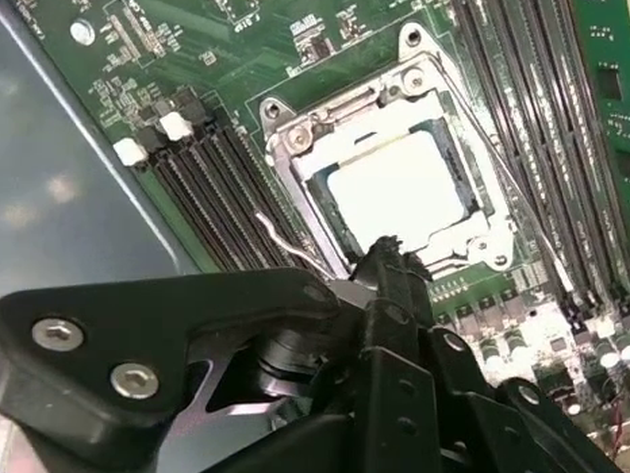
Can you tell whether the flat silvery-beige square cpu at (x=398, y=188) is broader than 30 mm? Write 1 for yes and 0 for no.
1
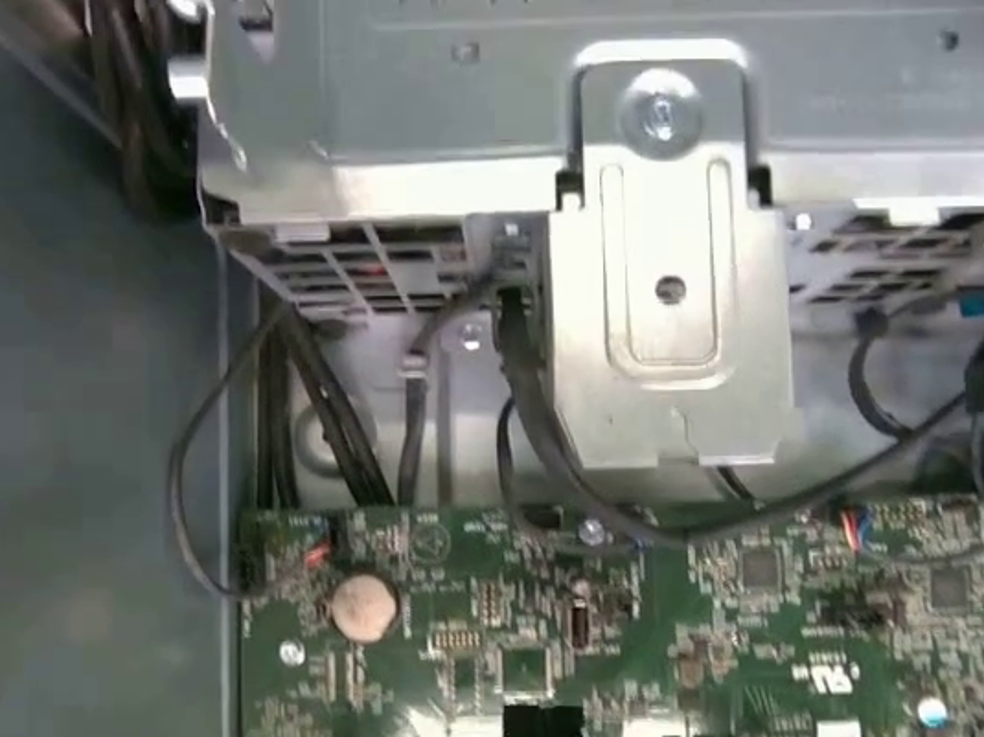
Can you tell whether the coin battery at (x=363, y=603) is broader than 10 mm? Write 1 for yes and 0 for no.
1
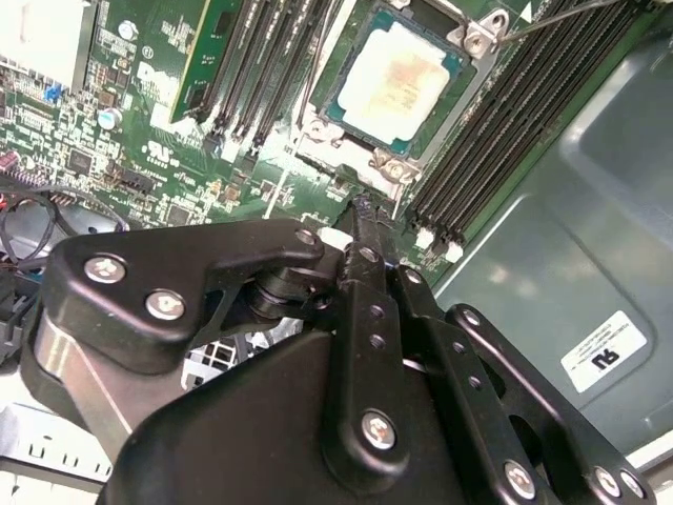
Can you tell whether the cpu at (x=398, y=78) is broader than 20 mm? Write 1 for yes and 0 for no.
1
